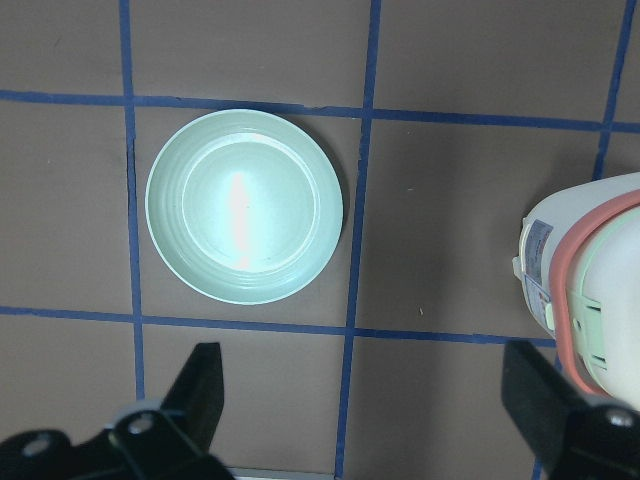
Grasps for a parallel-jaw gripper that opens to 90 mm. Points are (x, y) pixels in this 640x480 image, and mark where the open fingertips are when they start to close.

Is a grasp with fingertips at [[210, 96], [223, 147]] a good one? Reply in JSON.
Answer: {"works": true}

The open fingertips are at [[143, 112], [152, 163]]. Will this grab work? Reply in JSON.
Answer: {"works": false, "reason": "finger_hits_object"}

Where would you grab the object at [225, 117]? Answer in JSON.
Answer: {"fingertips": [[188, 113], [209, 149]]}

